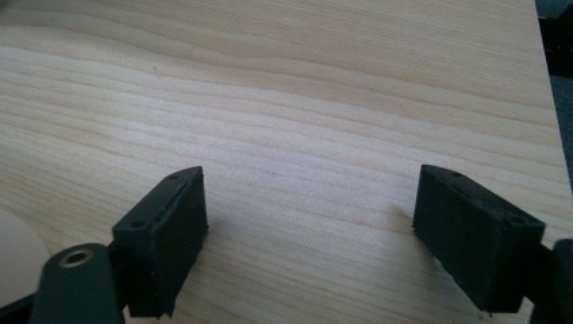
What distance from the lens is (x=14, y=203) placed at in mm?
109

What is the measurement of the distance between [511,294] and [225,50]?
145 mm

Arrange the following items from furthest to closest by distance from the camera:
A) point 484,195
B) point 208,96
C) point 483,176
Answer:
point 208,96
point 483,176
point 484,195

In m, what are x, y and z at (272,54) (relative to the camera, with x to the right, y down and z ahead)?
(-0.007, -0.054, 0.148)

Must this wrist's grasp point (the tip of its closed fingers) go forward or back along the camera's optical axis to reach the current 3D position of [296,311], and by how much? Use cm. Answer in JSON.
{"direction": "back", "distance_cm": 2.2}

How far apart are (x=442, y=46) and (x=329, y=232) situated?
11.7cm

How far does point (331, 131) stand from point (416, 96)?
4.5 cm

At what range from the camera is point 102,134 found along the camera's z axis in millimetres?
124

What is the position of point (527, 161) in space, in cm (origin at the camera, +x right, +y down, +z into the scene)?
(9.7, 0.0, 11.7)

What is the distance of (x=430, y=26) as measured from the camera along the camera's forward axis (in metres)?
0.158

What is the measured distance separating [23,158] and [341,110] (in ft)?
0.437

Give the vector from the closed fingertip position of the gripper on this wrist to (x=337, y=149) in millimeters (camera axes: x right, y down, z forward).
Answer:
(12, -12, 8)

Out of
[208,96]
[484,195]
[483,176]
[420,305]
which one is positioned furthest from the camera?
[208,96]

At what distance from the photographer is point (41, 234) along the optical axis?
0.103m

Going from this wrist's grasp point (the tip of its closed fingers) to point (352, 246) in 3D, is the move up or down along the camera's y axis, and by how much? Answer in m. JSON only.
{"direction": "down", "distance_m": 0.023}

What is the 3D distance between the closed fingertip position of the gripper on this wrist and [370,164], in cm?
2.6

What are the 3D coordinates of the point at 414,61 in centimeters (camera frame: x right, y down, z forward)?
(6.4, -5.0, 14.5)

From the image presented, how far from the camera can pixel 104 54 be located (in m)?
0.148

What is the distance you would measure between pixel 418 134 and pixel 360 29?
0.071m

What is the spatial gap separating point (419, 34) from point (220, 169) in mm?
126

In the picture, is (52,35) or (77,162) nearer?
(77,162)

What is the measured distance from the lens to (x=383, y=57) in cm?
14.6

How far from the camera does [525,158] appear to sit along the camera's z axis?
0.386 feet

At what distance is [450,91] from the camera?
0.136 meters

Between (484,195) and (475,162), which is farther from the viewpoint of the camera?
(475,162)

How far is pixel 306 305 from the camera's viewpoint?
0.300 feet

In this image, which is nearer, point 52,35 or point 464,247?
point 464,247
